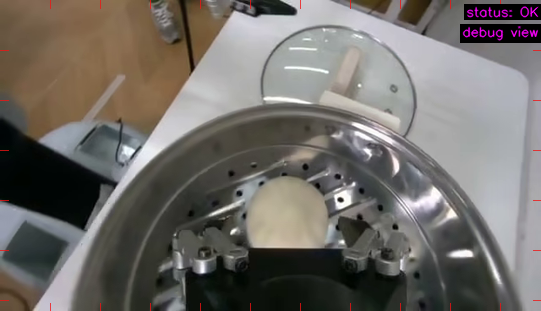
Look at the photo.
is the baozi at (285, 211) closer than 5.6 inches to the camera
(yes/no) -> No
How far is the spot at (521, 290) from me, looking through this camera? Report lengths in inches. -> 15.2
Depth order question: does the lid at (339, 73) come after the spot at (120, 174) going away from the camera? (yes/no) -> No
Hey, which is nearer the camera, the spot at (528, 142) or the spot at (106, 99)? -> spot at (528, 142)
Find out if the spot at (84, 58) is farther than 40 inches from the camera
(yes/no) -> Yes
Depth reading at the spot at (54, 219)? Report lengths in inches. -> 33.8
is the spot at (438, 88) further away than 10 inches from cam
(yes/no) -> Yes
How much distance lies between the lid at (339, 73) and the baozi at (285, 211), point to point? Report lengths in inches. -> 11.0
